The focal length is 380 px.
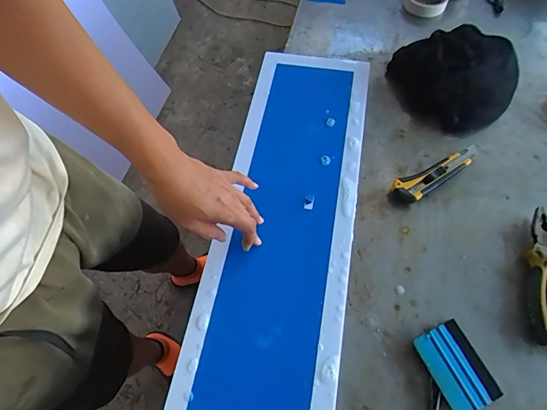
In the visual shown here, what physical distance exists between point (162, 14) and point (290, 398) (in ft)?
5.481

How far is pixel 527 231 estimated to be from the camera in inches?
21.26

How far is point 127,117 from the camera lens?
0.389 m

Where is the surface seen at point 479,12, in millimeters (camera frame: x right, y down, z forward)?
(418, -391, 769)

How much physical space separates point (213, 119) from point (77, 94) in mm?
1286

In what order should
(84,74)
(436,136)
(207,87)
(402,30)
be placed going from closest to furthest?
(84,74), (436,136), (402,30), (207,87)

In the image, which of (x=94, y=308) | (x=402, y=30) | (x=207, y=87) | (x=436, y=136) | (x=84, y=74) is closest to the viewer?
(x=84, y=74)

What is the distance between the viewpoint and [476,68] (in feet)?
2.156

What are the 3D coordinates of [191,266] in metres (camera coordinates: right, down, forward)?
(-0.251, 0.189, 1.168)

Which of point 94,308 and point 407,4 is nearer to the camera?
point 94,308

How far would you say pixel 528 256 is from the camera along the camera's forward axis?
0.520 metres

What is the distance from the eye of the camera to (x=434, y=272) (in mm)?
527

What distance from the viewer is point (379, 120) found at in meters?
0.647

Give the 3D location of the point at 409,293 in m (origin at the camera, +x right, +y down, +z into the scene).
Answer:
(0.185, 0.120, 0.514)

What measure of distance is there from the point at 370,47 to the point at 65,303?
687 millimetres

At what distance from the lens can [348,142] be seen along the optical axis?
2.066 feet

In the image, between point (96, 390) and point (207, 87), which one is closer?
point (96, 390)

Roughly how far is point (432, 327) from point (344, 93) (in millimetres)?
402

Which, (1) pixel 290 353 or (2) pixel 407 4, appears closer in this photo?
(1) pixel 290 353

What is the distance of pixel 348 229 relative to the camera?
0.556 meters

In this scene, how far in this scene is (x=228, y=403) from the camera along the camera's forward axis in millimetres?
635

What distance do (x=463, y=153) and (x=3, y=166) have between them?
1.980 ft

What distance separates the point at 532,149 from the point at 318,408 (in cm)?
52.1
